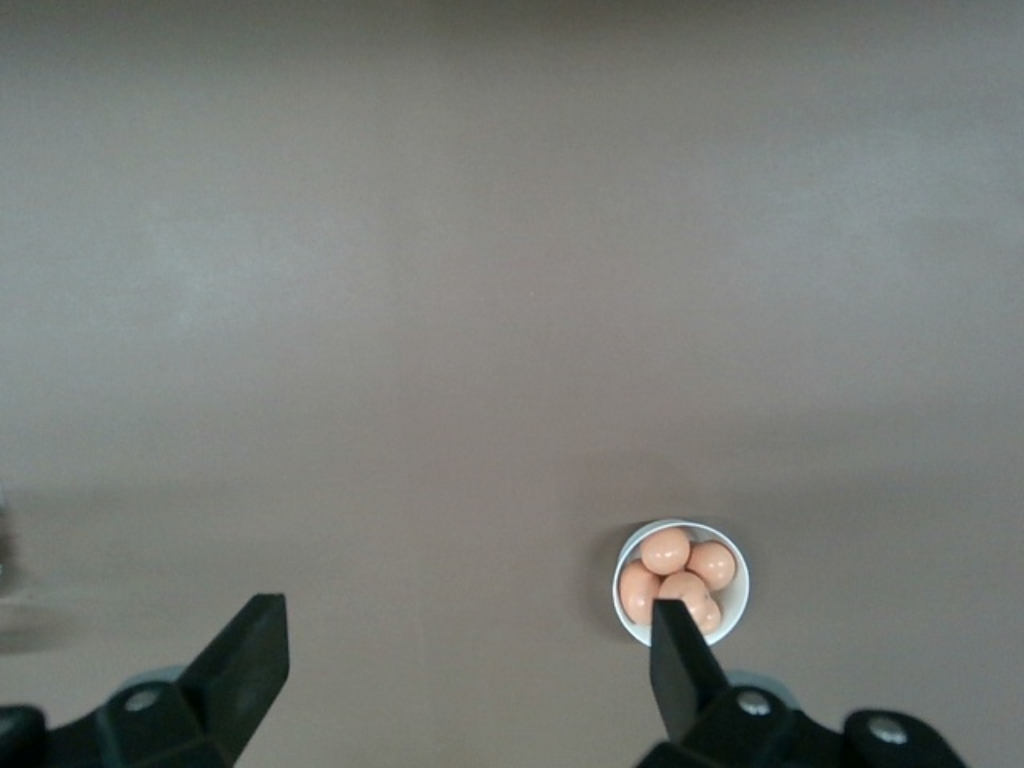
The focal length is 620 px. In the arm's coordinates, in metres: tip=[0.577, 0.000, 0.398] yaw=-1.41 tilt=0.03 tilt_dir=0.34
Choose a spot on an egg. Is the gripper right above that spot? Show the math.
Egg: pixel (666, 548)
Spot straight below the gripper: (502, 415)
Offset right in the image ≈ 0.137 m
Offset up in the image ≈ -0.108 m
Image right, in the arm's axes = (cos(yaw), sin(yaw)) = (cos(-1.41), sin(-1.41)) = (0.160, -0.987)
Image up, in the arm's axes = (-sin(yaw), cos(yaw)) = (0.987, 0.160)
Move = offset right × image right + offset up × image up = 0.137 × (0.160, -0.987) + (-0.108) × (0.987, 0.160) = (-0.085, -0.152) m
New position = tip + move = (0.577, 0.000) + (-0.085, -0.152) = (0.492, -0.152) m
Length of the move = √((-0.085)² + (-0.152)²) = 0.174 m
Lined up (within 0.02 m)? 0.174 ≥ 0.02, so no
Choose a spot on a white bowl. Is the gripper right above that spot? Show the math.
White bowl: pixel (730, 599)
Spot straight below the gripper: (502, 415)
Offset right in the image ≈ 0.196 m
Offset up in the image ≈ -0.159 m
Image right, in the arm's axes = (cos(yaw), sin(yaw)) = (cos(-1.41), sin(-1.41)) = (0.160, -0.987)
Image up, in the arm's axes = (-sin(yaw), cos(yaw)) = (0.987, 0.160)
Move = offset right × image right + offset up × image up = 0.196 × (0.160, -0.987) + (-0.159) × (0.987, 0.160) = (-0.126, -0.219) m
New position = tip + move = (0.577, 0.000) + (-0.126, -0.219) = (0.451, -0.219) m
Length of the move = √((-0.126)² + (-0.219)²) = 0.253 m
Lined up (within 0.02 m)? 0.253 ≥ 0.02, so no
